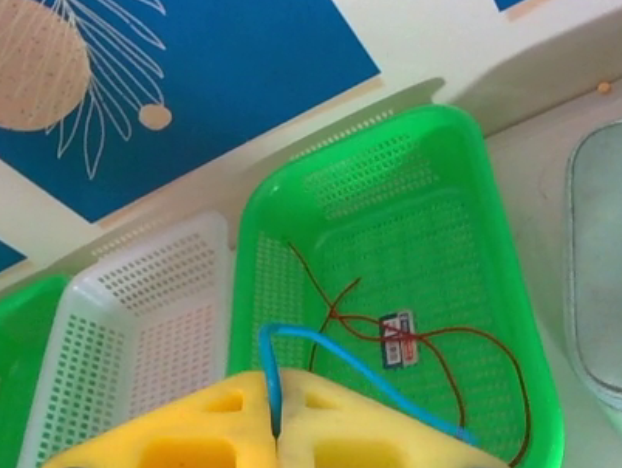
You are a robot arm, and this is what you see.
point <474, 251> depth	60 centimeters
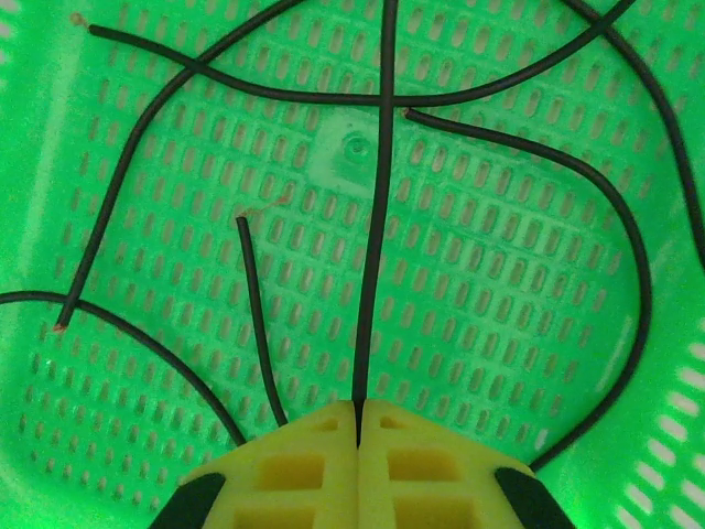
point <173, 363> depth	14 centimeters
